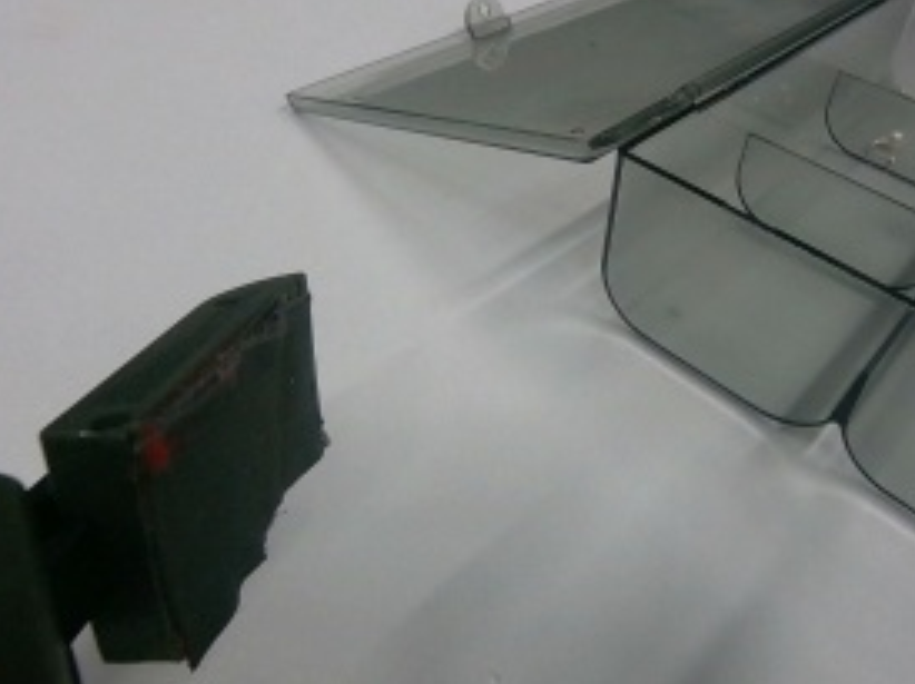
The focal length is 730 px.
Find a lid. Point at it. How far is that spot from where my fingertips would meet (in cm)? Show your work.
Where the fingertips would meet: at (616, 339), depth ≈ 11.4 cm
Lid: at (562, 78), depth ≈ 25.9 cm
Forward = object depth − fingertip depth = 25.9 − 11.4 = 14.5 cm
Right of the fingertips ≈ -0.7 cm
Down from the fingertips ≈ -8.4 cm
Straight-line distance = √(forward² + right² + down²) = √(14.5² + (-0.7)² + (-8.4)²) = 16.8 cm
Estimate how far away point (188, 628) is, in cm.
6.5
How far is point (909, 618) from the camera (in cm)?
12.6
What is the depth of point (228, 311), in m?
0.081
